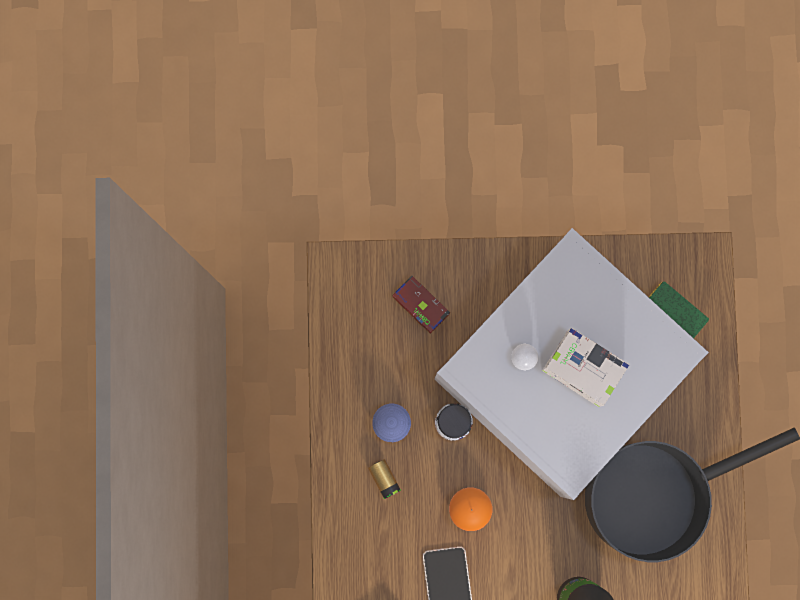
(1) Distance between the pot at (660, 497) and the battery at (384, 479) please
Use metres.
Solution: 0.5
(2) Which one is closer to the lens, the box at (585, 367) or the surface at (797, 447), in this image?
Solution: box at (585, 367)
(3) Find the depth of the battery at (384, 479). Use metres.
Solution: 2.5
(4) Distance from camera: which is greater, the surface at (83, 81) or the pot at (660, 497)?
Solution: surface at (83, 81)
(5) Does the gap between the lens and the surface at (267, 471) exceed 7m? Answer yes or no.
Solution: no
